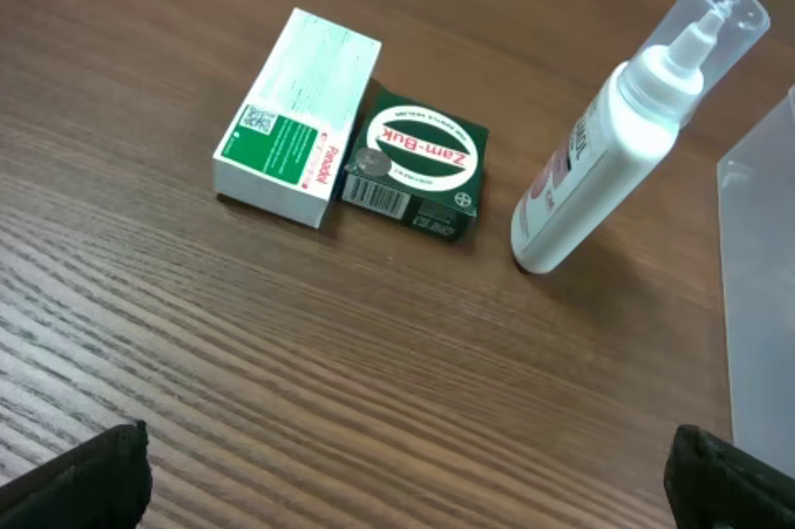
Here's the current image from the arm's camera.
If this image were spun half a turn, would the gripper appear right of the white spray bottle located at 626,131?
=> yes
To reach the white spray bottle located at 626,131 from the image centre, should the gripper move towards or away from the image's left edge?
=> away from
